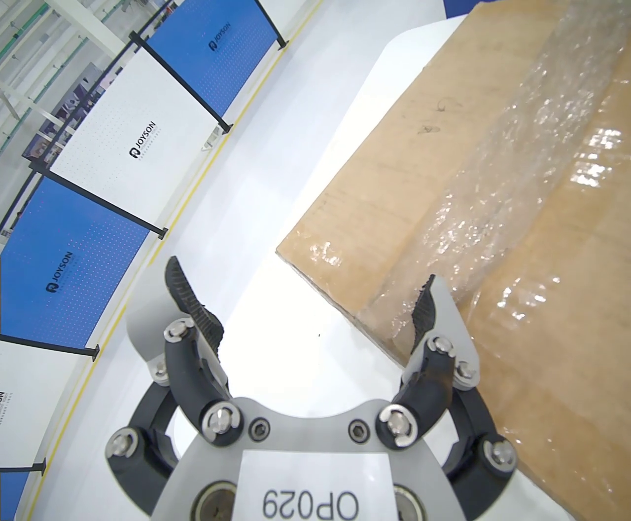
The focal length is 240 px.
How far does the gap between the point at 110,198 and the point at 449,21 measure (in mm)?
2686

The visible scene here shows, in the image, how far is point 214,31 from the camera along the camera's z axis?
2.262 meters

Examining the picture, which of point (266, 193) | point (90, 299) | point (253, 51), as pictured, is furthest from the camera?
point (253, 51)

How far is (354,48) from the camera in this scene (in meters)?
1.920

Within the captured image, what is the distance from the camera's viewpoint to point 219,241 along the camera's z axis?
1.809m

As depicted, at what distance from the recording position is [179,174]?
2464mm

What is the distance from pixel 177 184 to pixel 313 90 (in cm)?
165.9

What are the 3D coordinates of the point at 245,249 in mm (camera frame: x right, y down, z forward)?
(-413, -113, 1589)

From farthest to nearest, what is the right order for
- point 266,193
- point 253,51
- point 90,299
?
point 253,51 → point 90,299 → point 266,193

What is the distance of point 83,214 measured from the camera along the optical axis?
1982mm

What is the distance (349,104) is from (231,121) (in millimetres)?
1665

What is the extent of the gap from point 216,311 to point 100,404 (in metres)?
1.415

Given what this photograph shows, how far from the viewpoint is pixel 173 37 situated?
2.048 metres

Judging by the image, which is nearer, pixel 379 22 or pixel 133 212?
pixel 379 22

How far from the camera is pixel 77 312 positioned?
2086mm

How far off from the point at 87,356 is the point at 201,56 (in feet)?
10.505

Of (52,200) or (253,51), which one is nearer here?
(52,200)

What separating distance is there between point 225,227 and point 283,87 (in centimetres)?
164.0

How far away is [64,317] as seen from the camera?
6.623ft

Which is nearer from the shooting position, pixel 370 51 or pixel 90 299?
pixel 370 51

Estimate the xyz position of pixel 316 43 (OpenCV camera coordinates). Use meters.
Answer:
(0.099, -2.360, 2.385)

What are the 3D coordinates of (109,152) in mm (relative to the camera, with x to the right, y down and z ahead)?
(-1758, -1009, 1992)

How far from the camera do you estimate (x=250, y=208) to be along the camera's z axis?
5.740 ft
